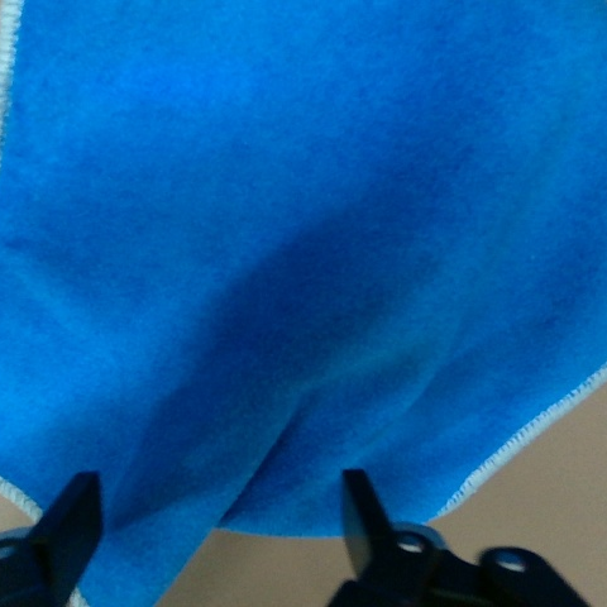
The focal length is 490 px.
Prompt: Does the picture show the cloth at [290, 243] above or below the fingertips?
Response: above

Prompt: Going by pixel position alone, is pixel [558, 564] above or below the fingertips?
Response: below

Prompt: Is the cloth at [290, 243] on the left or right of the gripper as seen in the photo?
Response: right

